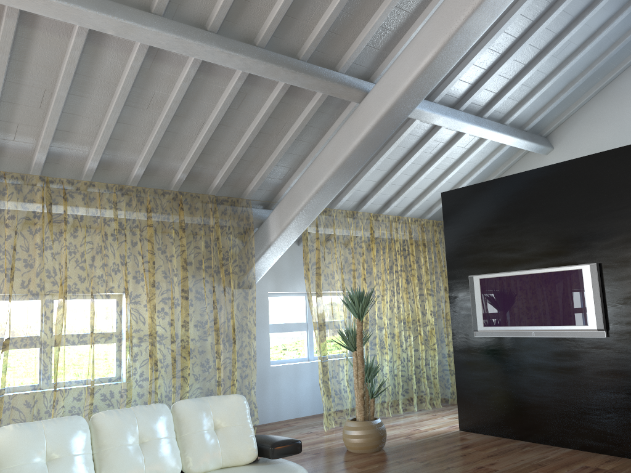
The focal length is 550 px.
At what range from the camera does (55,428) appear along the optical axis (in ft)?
9.26

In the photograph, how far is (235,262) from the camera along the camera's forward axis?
1123cm

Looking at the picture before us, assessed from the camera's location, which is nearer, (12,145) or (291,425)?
(12,145)

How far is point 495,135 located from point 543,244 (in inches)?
62.9

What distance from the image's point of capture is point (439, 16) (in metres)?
4.30

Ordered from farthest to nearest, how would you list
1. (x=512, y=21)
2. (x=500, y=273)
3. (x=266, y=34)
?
(x=500, y=273)
(x=512, y=21)
(x=266, y=34)

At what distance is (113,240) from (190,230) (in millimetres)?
1496

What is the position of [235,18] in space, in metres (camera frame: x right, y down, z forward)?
(-0.61, -1.65, 4.15)

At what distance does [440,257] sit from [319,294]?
6.71 meters

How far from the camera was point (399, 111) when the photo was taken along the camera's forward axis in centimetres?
479

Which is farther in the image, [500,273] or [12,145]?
[500,273]

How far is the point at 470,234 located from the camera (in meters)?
5.87

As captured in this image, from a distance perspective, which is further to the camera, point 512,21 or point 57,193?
point 57,193

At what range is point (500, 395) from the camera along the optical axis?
18.0ft

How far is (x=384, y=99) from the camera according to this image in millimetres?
4735

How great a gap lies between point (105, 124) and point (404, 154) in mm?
3381

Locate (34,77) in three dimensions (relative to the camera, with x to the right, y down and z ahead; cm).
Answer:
(-207, -117, 403)

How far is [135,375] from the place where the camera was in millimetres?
9819

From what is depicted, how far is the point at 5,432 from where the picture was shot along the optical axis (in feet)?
8.87

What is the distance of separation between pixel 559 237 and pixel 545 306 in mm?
656

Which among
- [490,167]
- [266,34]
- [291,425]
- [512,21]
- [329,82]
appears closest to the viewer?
[266,34]

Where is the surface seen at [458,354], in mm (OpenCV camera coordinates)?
(1542, 1276, 5908)

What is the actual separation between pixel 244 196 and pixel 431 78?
2.46m
